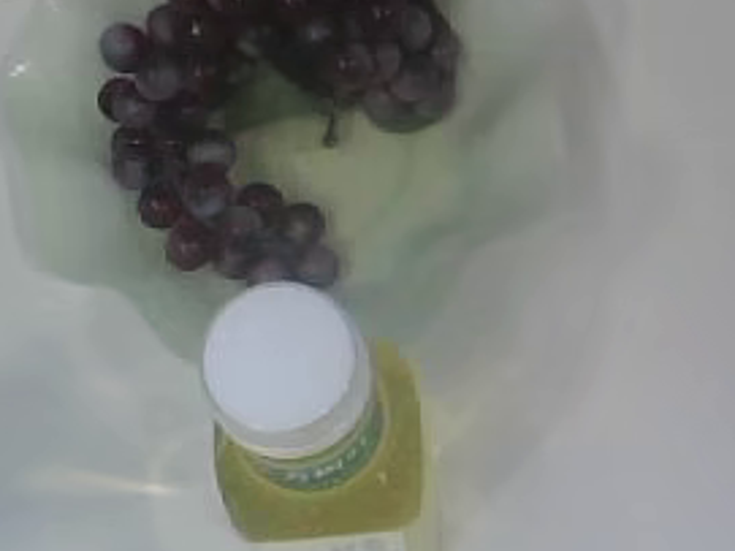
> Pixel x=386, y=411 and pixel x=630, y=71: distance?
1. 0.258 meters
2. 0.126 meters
1
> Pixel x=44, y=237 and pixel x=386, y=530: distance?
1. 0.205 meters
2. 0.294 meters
1
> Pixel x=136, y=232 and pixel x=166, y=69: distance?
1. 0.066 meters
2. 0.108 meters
1
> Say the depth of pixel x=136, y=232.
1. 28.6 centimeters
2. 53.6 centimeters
2
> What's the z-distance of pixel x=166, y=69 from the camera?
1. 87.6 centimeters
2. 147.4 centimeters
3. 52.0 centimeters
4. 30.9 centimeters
3
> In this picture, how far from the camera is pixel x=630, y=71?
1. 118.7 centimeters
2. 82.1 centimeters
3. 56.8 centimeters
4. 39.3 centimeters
3
